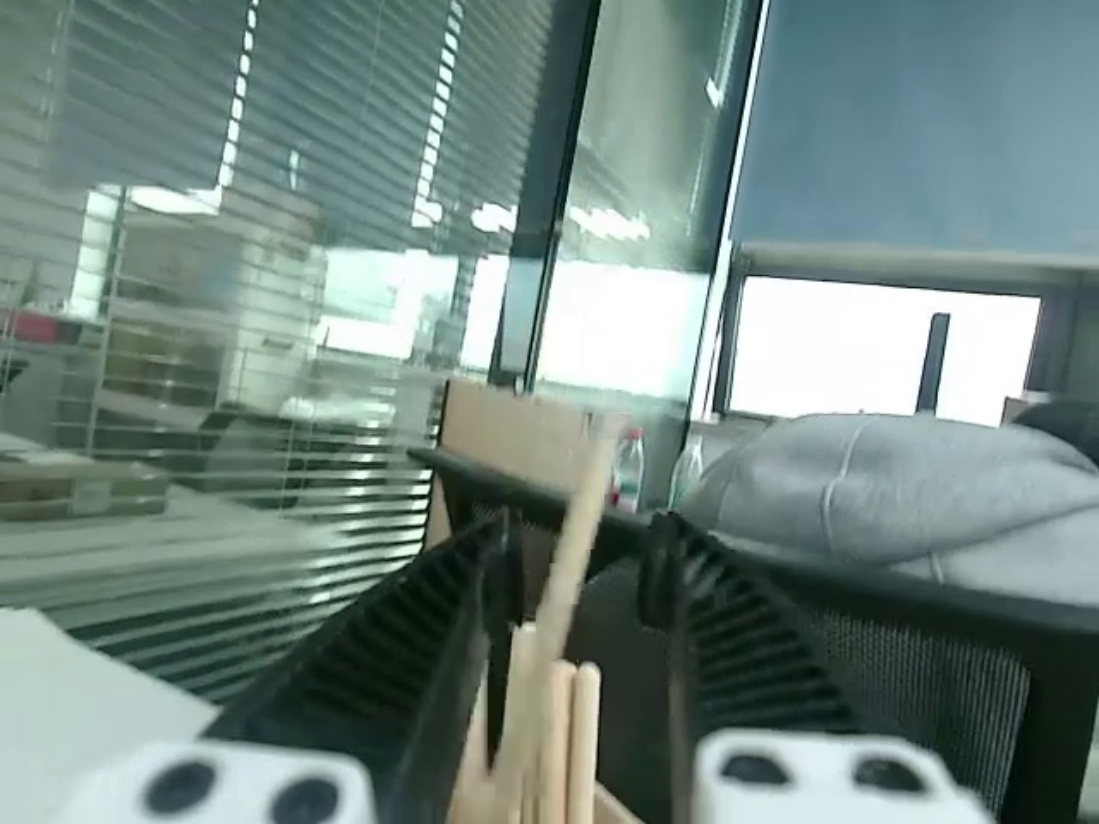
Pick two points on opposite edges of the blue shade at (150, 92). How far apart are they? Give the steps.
True size ~ 16.8 cm
Edges: (60, 91), (231, 94)
Apparent size = sqrt((231 - 60)**2 + (94 - 91)**2) = 171 px
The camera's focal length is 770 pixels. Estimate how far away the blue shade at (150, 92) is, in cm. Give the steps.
Distance = focal length * true size / apparent size = 770 * 16.8 / 171 = 75.6 cm
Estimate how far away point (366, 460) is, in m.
1.057
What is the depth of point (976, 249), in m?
2.075
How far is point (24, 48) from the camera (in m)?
0.638
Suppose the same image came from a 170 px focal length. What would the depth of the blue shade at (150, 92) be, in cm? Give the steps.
Distance = focal length * true size / apparent size = 170 * 16.8 / 171 = 16.7 cm
